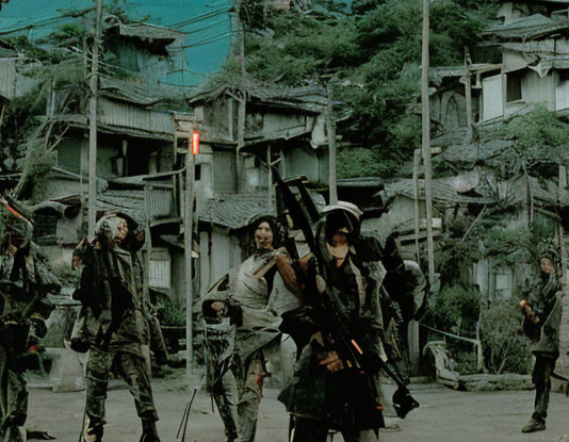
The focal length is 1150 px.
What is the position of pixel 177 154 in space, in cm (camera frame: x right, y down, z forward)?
(-381, -237, 4129)

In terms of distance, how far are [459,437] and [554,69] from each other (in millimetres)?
33338

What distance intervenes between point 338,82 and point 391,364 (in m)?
41.7

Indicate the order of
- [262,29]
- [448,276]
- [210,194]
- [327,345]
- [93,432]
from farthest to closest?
[262,29] > [210,194] > [448,276] > [93,432] > [327,345]

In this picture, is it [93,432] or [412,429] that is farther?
[412,429]

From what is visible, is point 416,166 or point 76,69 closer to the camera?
point 416,166

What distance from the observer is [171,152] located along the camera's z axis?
48.9 metres

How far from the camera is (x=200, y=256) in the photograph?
3900 cm

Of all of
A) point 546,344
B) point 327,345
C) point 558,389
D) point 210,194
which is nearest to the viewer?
point 327,345

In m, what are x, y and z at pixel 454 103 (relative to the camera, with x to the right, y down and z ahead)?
(7.42, -5.12, 49.92)

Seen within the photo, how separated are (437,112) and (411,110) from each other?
16.9ft

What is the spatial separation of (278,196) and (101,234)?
4497 millimetres

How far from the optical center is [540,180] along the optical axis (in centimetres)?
3468

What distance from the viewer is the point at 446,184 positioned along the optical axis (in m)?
36.3

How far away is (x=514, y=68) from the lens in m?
46.4

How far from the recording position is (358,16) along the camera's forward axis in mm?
55163

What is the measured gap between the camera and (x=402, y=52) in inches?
1889

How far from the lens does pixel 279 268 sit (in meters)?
6.80

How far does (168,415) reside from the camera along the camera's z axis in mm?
16964

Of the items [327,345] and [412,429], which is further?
[412,429]

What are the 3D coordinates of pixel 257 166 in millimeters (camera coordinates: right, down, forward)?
(-1054, -2130, 45121)

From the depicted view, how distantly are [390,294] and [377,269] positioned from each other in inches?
11.2

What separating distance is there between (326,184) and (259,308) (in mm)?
36133
